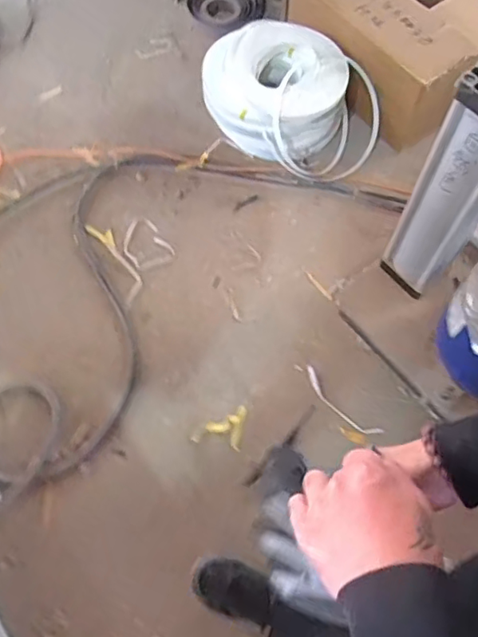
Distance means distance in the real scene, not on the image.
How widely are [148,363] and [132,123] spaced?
0.816 meters

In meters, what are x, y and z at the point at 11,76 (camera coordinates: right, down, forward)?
(-0.798, -0.851, 1.915)

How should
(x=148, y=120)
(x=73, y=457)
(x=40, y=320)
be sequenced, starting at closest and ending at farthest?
(x=73, y=457) < (x=40, y=320) < (x=148, y=120)

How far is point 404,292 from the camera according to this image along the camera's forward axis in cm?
140.6

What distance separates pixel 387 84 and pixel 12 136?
3.877 ft

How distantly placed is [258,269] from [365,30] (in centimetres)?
78.3

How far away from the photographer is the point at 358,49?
1.588 metres

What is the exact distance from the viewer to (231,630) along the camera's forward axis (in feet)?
4.278

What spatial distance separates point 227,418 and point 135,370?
27.1 centimetres

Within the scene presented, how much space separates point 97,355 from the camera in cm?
152.8

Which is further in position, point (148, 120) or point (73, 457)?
point (148, 120)

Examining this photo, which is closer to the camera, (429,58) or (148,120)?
(429,58)

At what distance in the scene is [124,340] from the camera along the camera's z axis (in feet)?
5.035

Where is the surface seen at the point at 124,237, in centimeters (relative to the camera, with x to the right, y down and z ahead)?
(-33.1, -24.1, 163.6)

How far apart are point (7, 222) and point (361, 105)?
3.826 ft

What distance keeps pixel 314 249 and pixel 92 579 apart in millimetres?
987

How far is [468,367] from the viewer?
125.9cm

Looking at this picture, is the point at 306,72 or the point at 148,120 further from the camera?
the point at 148,120

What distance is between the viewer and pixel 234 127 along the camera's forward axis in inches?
64.30

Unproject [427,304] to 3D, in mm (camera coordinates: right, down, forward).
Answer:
(476, -36, 1396)

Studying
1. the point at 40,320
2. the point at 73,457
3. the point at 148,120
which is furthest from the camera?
the point at 148,120

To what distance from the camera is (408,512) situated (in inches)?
15.76

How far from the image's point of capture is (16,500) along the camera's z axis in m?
1.371
